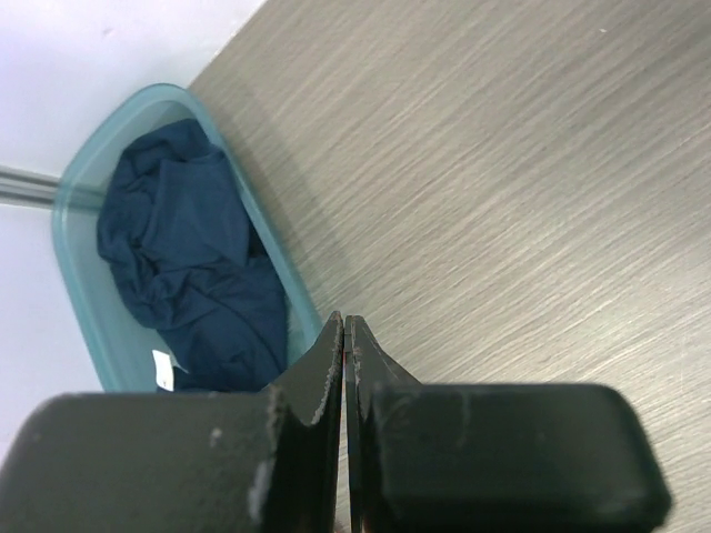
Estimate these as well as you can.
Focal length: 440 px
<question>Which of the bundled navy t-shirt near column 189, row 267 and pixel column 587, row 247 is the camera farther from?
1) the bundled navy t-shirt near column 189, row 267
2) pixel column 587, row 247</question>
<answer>1) the bundled navy t-shirt near column 189, row 267</answer>
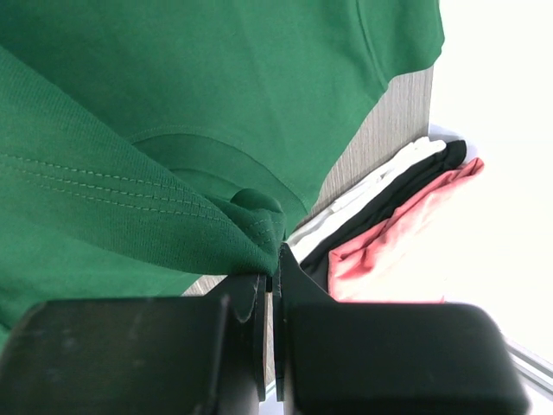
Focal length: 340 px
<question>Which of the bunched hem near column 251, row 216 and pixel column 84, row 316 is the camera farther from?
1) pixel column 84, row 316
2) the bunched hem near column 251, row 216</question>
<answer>2) the bunched hem near column 251, row 216</answer>
